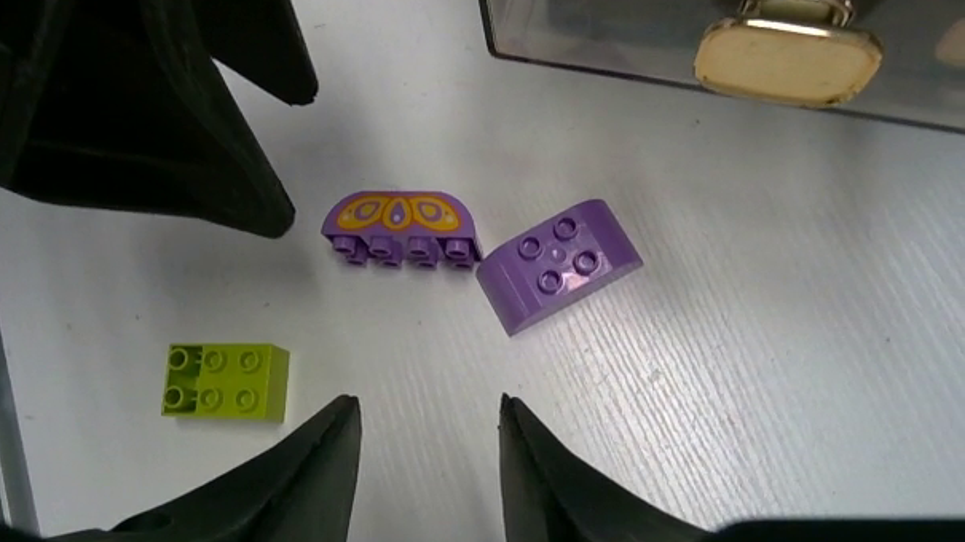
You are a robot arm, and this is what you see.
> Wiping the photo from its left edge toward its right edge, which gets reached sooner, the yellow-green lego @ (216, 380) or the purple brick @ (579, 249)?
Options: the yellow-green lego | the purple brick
the yellow-green lego
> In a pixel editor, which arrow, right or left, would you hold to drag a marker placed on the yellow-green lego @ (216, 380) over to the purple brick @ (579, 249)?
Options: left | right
right
